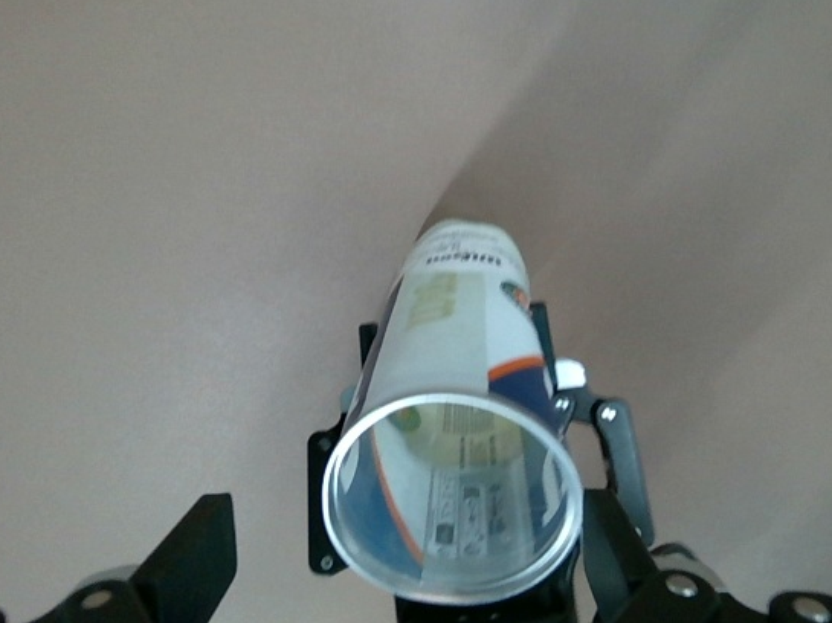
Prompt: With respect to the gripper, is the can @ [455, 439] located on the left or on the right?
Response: That's right.

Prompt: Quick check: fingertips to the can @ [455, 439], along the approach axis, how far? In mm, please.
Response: 83 millimeters forward.

